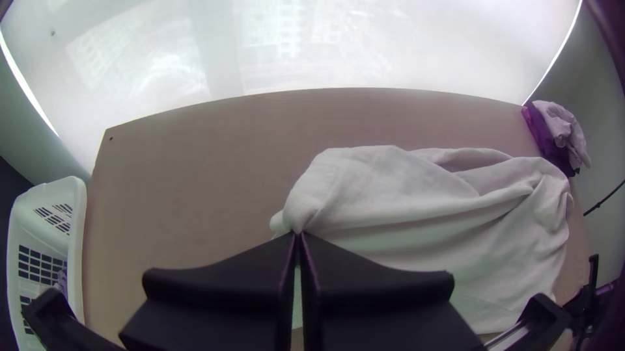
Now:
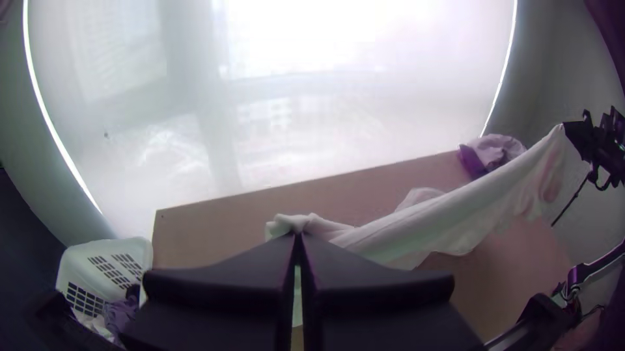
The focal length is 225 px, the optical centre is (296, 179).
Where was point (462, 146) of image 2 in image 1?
[529, 104]
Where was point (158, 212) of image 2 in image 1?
[107, 132]
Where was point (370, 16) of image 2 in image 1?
out of view
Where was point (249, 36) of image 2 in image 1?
out of view
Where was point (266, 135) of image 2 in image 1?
[287, 22]
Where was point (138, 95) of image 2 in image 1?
out of view
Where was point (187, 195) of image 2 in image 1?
[165, 108]
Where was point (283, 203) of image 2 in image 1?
[315, 117]
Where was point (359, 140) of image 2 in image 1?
[410, 58]
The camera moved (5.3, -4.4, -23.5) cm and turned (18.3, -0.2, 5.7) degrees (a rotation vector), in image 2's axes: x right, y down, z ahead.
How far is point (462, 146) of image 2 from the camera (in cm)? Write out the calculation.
In image 1: (529, 104)
Lens distortion: too large to triangulate
Depth ≈ 63.1 cm
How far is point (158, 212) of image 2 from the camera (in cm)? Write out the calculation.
In image 1: (107, 132)
Lens distortion: too large to triangulate
Depth ≈ 49.9 cm
